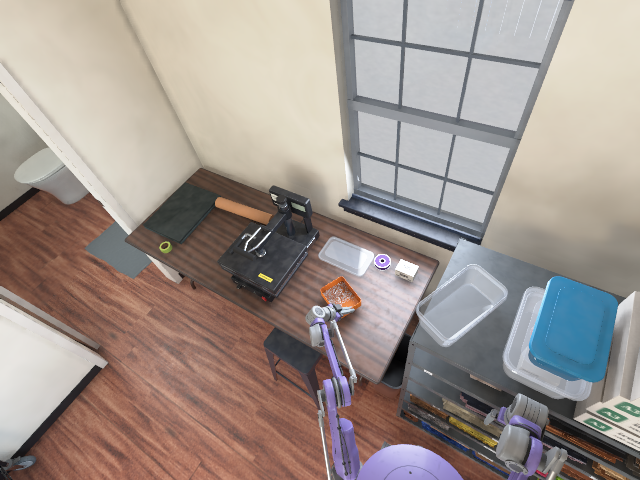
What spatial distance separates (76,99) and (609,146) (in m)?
2.300

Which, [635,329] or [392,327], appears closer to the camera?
[635,329]

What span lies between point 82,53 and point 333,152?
1334 mm

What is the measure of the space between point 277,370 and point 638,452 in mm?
1910

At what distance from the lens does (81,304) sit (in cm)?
299.4

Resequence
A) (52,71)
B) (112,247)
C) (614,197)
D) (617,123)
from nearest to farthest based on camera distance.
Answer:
1. (617,123)
2. (614,197)
3. (52,71)
4. (112,247)

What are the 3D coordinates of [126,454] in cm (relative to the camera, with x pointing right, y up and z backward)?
(-120.2, -133.2, -228.1)

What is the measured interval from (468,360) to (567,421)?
29.2 cm

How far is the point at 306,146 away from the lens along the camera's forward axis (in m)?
1.939

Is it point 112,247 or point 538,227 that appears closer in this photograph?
point 538,227

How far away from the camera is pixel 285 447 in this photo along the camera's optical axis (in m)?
2.193

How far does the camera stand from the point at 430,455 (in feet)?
2.635

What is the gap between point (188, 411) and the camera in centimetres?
238.7

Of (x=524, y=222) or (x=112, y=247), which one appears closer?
(x=524, y=222)

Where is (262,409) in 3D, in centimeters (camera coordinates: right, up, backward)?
(-36.6, -107.8, -233.7)

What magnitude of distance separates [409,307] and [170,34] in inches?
72.04

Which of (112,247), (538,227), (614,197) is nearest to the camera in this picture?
(614,197)

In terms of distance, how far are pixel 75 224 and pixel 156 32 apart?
7.986 ft

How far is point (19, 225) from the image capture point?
365.4cm

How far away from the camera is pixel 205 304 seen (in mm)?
2847

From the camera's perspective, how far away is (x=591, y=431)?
3.282ft

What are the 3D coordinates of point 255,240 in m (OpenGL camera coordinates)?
(-0.330, -0.003, -1.882)

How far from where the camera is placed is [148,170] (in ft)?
7.809
